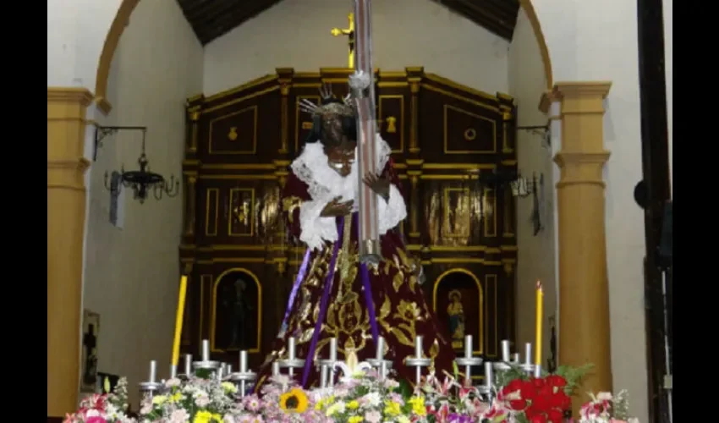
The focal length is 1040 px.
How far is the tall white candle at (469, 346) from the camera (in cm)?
393.0
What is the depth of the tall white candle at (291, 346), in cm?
406.2
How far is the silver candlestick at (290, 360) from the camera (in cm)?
402.0
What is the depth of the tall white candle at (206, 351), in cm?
404.3
